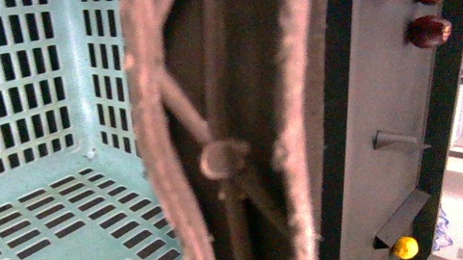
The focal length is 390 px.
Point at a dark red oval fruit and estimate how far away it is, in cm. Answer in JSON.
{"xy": [428, 31], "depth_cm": 94.1}
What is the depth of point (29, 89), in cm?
31.0
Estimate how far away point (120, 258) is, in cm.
27.2
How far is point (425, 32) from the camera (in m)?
0.946
